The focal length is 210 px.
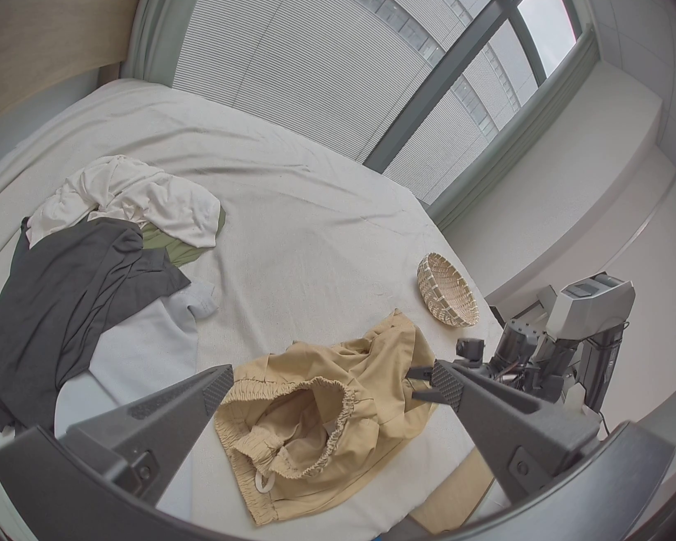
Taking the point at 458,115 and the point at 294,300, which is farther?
the point at 458,115

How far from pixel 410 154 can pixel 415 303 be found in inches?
49.19

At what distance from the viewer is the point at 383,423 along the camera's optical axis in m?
0.236

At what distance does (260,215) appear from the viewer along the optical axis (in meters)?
0.464

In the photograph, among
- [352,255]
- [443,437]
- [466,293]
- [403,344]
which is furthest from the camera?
[466,293]

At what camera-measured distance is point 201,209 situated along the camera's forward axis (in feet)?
1.141

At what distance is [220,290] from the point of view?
12.36 inches

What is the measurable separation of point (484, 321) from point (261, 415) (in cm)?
96.5

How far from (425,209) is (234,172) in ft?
5.784

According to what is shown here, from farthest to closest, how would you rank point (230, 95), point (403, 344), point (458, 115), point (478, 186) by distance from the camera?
point (478, 186), point (458, 115), point (230, 95), point (403, 344)

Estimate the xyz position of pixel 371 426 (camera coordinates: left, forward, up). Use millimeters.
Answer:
(-41, 223, -186)

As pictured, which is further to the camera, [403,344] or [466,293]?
[466,293]

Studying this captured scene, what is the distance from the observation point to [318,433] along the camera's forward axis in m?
0.242

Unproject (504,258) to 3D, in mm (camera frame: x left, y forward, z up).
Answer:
(-1473, 1619, 90)

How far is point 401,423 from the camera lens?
0.795ft

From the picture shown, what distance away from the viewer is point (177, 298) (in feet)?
0.784

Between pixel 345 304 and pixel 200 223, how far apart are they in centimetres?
32.9

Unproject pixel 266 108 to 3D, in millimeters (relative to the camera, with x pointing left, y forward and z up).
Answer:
(384, 946, 883)

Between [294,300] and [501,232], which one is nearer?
[294,300]

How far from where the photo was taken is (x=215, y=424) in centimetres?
20.0

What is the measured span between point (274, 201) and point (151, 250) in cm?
32.7

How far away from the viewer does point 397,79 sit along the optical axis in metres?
1.000

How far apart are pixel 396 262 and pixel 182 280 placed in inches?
23.39
